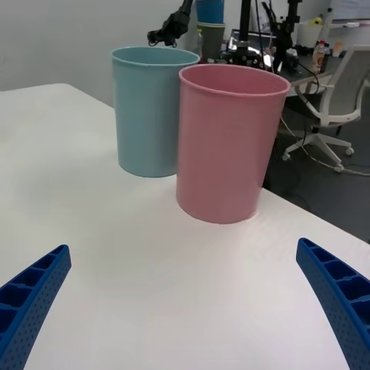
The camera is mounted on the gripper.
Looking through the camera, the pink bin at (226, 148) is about 42.2 cm away.
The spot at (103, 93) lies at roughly 177.3 cm from the camera.
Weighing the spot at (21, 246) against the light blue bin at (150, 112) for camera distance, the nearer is the spot at (21, 246).
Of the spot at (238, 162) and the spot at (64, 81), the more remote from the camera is the spot at (64, 81).
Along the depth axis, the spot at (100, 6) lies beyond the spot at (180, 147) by 104.0 cm.
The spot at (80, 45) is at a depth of 154.5 cm.
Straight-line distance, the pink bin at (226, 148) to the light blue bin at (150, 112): 17.2 cm.
